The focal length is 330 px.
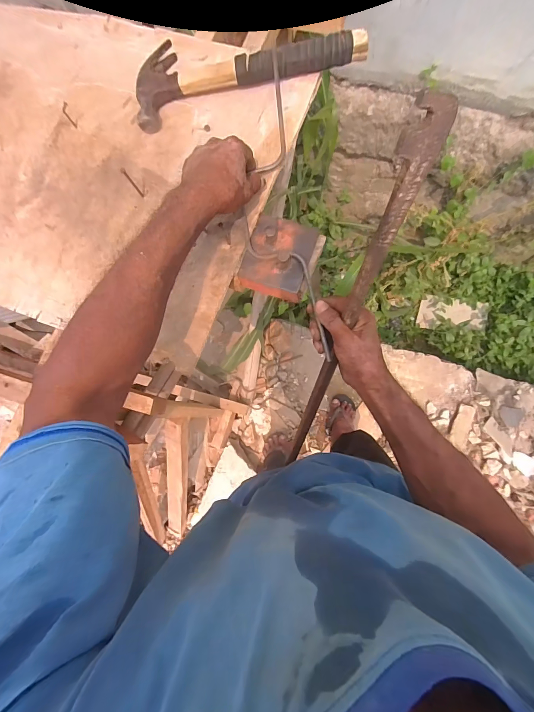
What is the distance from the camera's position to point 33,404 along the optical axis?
10.31 inches

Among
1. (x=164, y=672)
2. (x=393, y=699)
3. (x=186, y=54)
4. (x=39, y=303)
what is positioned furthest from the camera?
(x=186, y=54)

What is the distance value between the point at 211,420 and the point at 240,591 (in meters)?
1.177

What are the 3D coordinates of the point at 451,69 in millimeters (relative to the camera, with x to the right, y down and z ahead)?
(550, -853, 989)

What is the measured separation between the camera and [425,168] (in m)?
0.297

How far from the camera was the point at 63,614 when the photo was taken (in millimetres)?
157

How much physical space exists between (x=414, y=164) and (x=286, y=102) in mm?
292

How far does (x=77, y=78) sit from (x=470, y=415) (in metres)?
1.483

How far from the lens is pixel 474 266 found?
1458 millimetres

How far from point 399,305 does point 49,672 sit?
1.971 meters

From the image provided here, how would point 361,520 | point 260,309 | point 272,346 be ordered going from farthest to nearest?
point 272,346 → point 260,309 → point 361,520

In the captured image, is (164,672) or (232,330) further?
(232,330)

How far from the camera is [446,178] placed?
127.6cm

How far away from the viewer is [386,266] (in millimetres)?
1681

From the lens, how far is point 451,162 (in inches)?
43.51

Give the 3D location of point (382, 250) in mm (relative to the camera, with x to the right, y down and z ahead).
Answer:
(124, -112, 355)

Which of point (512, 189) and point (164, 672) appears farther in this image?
point (512, 189)

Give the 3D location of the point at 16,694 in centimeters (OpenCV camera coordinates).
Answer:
(-9.6, 13.0, 12.7)

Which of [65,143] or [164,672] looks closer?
[164,672]

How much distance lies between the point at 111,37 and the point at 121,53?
1.50 inches

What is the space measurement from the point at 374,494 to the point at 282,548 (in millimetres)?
170

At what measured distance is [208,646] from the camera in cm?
15.5

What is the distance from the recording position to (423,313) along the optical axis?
1814mm
